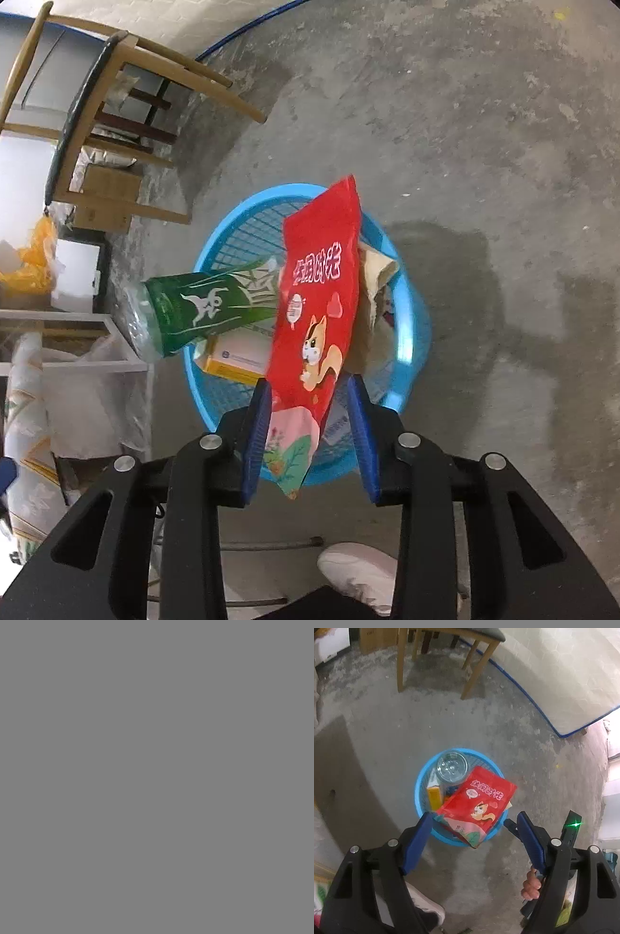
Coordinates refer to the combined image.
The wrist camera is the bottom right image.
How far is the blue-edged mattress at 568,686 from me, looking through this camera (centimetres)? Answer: Depth: 62.0cm.
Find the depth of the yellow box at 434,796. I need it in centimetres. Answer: 34.6cm.
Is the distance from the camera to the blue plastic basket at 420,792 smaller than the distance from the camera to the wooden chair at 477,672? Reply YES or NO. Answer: YES.
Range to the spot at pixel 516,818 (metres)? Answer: Its depth is about 0.629m.
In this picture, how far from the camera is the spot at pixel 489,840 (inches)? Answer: That's 22.3in.
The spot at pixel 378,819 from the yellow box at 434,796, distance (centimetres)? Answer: 28.3cm
